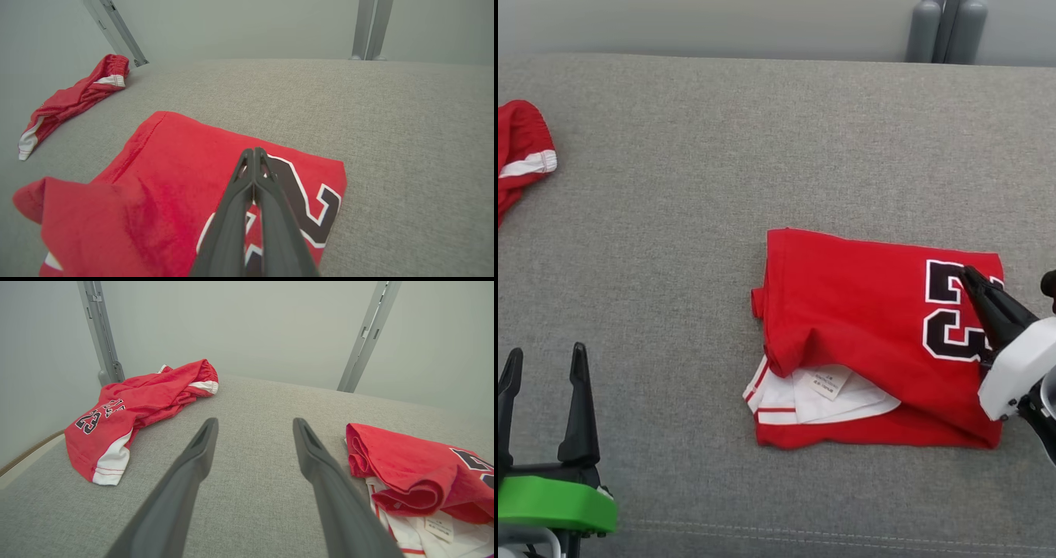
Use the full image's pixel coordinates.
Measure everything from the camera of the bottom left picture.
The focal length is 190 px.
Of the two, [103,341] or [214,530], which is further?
[103,341]

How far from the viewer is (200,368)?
360mm

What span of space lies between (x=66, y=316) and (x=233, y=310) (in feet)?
1.688

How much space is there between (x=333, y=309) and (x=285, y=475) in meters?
0.642

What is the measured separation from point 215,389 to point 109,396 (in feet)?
0.559

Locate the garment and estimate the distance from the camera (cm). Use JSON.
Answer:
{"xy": [416, 465], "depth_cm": 21.9}

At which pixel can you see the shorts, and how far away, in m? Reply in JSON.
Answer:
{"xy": [130, 404], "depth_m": 0.261}

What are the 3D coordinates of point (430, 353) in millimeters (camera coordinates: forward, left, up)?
(661, -677, 223)

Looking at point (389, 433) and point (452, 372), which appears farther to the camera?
point (452, 372)

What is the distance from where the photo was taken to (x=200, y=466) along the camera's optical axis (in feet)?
0.256

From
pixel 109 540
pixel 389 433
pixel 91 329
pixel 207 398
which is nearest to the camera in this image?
pixel 109 540

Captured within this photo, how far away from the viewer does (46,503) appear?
0.185 meters

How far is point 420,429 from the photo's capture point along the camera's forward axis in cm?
34.7

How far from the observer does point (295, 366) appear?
2.472 feet

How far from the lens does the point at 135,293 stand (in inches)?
26.56

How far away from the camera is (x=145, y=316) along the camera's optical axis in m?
0.715

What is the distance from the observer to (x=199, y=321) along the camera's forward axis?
705 mm

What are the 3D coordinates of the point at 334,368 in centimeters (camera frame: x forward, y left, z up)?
(73.9, -34.8, 17.7)

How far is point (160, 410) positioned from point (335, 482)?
278mm
